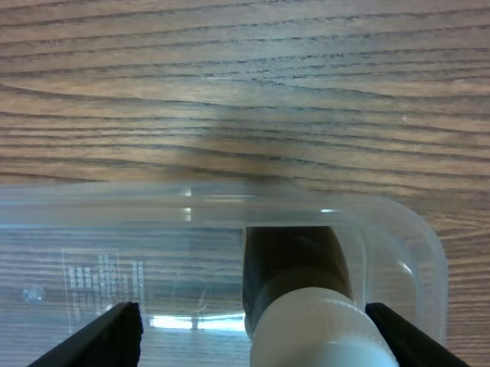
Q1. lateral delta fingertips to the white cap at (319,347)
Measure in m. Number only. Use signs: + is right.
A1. 0.014

